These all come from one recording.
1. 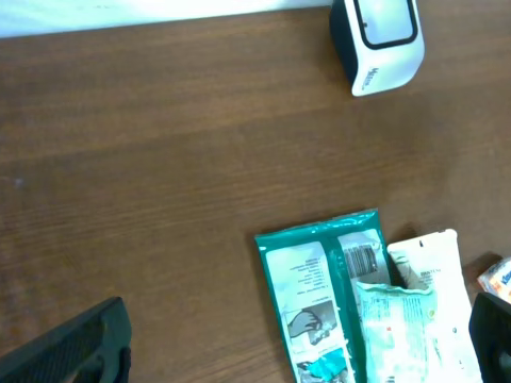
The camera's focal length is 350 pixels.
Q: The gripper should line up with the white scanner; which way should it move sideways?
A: right
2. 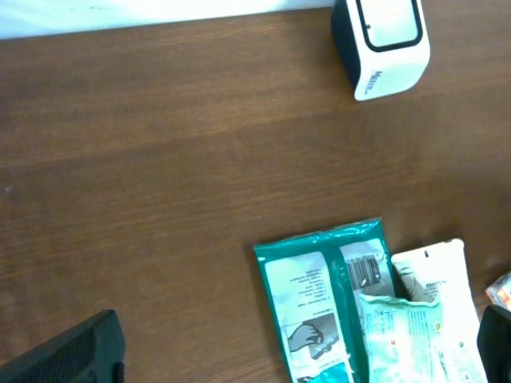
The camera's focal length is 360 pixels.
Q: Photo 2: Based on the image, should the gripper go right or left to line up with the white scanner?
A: right
